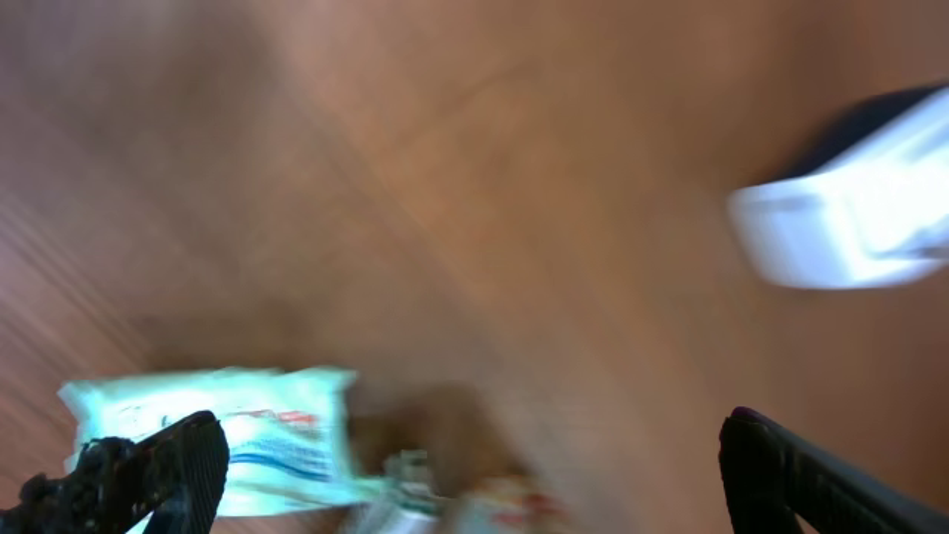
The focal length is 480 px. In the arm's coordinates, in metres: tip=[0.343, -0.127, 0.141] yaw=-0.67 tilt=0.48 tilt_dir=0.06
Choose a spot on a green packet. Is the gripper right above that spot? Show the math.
Green packet: at (278, 408)
Where the gripper would land: (359, 291)
Offset right in the picture ≈ -0.040 m
Offset up in the picture ≈ -0.040 m
Picture right, in the arm's axes = (cos(yaw), sin(yaw)) = (cos(-0.67), sin(-0.67)) = (0.784, -0.621)
Picture up, in the arm's axes = (-sin(yaw), cos(yaw)) = (0.621, 0.784)
Move = offset right × picture right + offset up × picture up = -0.040 × (0.784, -0.621) + (-0.040) × (0.621, 0.784) = (-0.056, -0.007) m
Target = tip + move = (0.343, -0.127) + (-0.056, -0.007) = (0.287, -0.134) m
Distance to move = √((-0.056)² + (-0.007)²) = 0.056 m
Lined up (within 0.02 m)? 0.056 ≥ 0.02, so no
